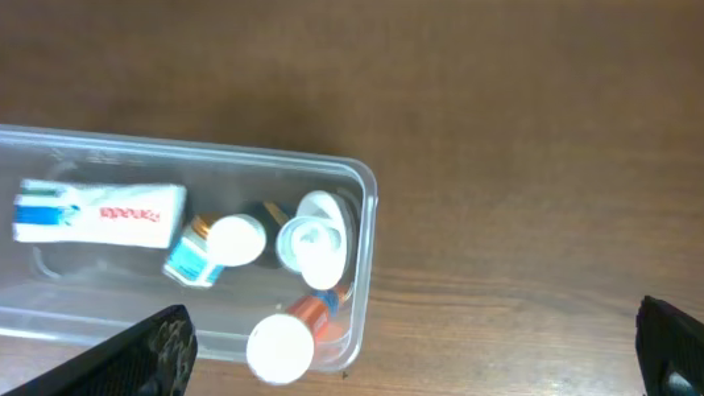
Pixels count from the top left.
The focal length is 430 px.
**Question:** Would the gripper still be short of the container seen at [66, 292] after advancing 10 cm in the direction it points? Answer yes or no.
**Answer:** yes

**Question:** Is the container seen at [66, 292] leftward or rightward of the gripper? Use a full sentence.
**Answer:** Relative to the gripper, the container seen at [66, 292] is on the left.

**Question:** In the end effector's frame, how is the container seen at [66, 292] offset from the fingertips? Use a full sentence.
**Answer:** The fingertips will meet the container seen at [66, 292] after a gripper-frame move of 29.2 cm left, 17.8 cm down and 22.0 cm forward.

